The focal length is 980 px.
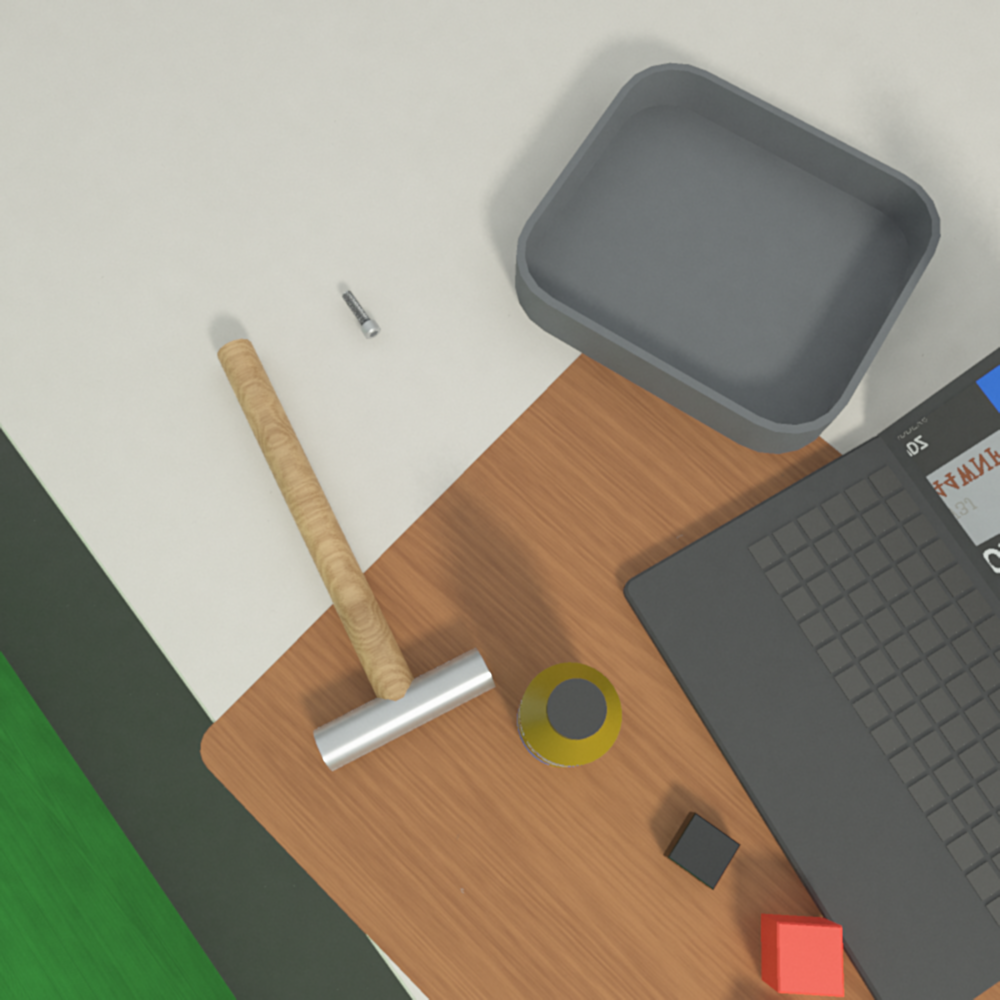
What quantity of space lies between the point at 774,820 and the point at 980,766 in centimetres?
13.1

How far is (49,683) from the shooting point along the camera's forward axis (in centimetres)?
128.9

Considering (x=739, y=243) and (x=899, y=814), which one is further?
(x=739, y=243)

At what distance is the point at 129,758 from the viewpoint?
126.4cm

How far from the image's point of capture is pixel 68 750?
1.267 meters

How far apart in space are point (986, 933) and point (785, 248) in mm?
456

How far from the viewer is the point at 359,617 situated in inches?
23.77

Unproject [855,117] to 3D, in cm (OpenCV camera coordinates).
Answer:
(26.5, -28.5, 73.4)

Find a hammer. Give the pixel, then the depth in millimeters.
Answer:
(346,586), 609 millimeters

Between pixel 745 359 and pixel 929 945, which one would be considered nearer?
pixel 929 945

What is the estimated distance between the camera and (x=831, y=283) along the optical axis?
69.3 centimetres

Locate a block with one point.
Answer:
[701, 850]

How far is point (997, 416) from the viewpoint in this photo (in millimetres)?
593

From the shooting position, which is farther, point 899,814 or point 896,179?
point 896,179

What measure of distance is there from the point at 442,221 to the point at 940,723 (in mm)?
471

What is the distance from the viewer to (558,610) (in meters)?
0.631

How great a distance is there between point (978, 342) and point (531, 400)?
315mm

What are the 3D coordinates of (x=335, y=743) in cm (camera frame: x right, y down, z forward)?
(-9.7, 14.4, 58.2)

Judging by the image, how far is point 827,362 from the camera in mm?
676
